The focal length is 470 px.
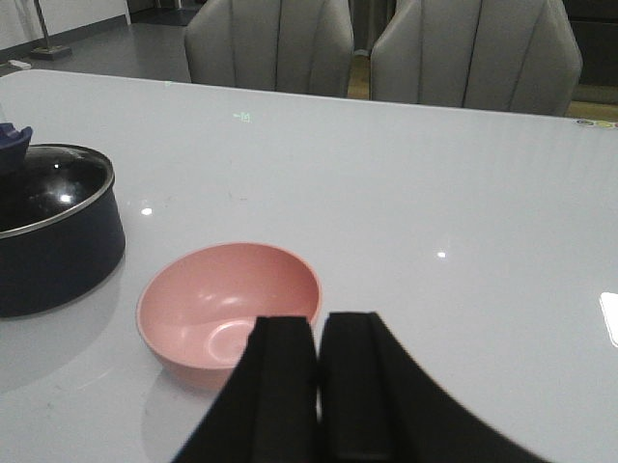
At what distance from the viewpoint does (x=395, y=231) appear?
52.3 centimetres

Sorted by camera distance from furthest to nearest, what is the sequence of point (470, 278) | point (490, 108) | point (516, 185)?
point (490, 108), point (516, 185), point (470, 278)

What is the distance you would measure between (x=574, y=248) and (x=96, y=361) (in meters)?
0.46

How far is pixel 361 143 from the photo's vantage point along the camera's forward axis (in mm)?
714

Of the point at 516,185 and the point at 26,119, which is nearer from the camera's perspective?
the point at 516,185

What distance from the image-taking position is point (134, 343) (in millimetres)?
392

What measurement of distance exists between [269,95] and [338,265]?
0.53 m

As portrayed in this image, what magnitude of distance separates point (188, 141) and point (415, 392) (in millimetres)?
698

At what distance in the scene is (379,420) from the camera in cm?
7.9

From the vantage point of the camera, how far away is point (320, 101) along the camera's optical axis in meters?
0.87

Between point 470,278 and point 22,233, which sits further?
point 470,278

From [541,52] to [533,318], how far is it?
82.9 centimetres

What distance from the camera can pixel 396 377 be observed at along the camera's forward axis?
8.3 cm

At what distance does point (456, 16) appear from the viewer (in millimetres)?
1120

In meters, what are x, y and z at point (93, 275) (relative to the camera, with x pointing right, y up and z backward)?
(-0.196, -0.051, -0.441)

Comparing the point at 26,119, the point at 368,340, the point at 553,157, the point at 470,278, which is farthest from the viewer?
the point at 26,119

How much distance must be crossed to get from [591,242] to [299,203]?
0.32 meters

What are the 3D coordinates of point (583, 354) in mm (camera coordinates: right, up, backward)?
(218, -106, -377)

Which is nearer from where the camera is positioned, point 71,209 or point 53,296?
point 71,209

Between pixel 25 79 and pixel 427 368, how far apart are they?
101.4cm

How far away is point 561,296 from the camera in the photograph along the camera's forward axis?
0.43 metres

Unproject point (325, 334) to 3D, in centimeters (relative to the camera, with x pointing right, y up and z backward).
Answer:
(0.4, -2.5, -10.4)

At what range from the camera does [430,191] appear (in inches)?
23.26
